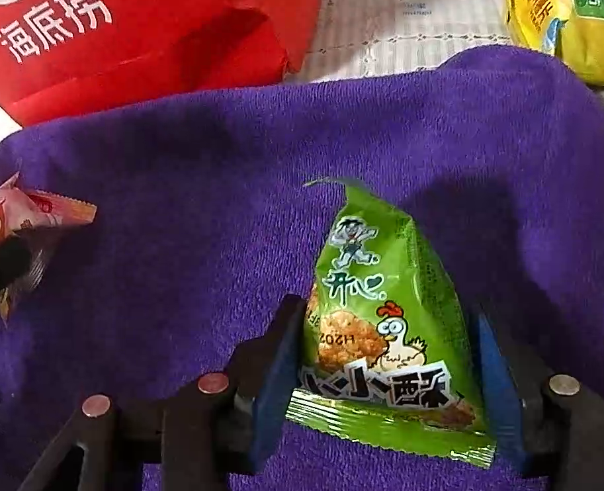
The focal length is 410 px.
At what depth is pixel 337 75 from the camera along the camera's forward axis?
0.199m

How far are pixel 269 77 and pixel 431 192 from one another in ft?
0.323

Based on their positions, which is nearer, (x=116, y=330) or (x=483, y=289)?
(x=483, y=289)

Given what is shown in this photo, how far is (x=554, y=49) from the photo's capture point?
123 millimetres

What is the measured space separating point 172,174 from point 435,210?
0.398ft

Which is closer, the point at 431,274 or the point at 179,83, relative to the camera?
the point at 431,274

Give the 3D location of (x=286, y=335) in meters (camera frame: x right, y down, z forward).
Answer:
(-0.004, 0.022, 0.100)

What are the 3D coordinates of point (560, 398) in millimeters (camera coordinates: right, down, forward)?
(49, 32, 65)

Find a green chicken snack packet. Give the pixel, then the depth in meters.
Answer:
(388, 315), 0.095 meters

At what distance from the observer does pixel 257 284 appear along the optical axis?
0.521ft

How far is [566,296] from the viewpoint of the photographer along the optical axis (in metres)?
0.097

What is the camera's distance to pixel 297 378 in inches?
4.12

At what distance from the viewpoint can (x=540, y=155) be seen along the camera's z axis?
115 mm

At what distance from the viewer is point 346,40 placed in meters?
0.208

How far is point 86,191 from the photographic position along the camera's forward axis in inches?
8.19

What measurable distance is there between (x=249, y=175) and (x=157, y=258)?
5.8cm

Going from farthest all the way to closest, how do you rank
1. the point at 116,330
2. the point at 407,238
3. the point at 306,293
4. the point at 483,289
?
the point at 116,330 > the point at 306,293 > the point at 483,289 > the point at 407,238

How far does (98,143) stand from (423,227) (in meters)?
0.168
